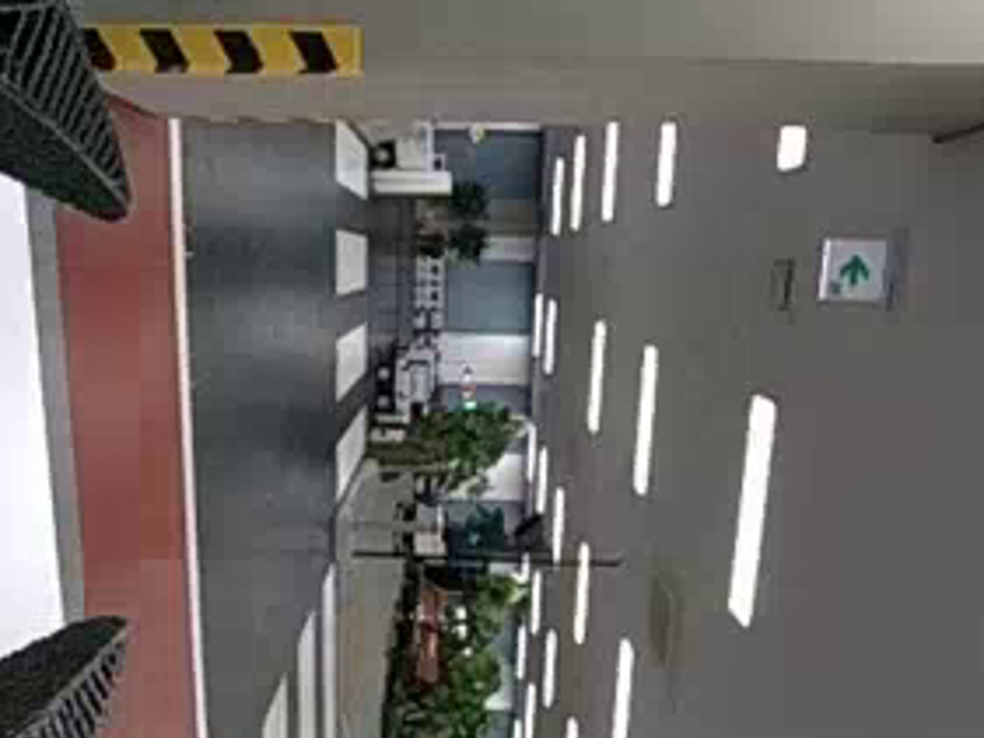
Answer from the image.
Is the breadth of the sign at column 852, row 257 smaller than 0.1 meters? No
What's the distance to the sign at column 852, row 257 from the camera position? About 2.78 meters
